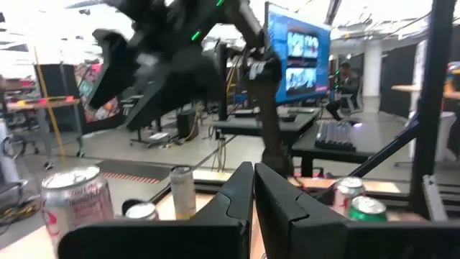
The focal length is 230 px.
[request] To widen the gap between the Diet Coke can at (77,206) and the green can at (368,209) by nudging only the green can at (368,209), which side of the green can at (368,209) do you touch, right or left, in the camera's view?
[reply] Left
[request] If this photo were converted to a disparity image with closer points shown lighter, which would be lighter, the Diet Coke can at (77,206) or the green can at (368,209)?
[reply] The Diet Coke can
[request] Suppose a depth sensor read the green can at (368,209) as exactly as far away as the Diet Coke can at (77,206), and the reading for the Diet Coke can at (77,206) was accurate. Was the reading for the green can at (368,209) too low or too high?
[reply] Too low
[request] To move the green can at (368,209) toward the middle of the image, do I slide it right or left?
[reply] Left
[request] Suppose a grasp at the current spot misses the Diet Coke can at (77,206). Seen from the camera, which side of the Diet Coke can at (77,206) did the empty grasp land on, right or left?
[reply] Right
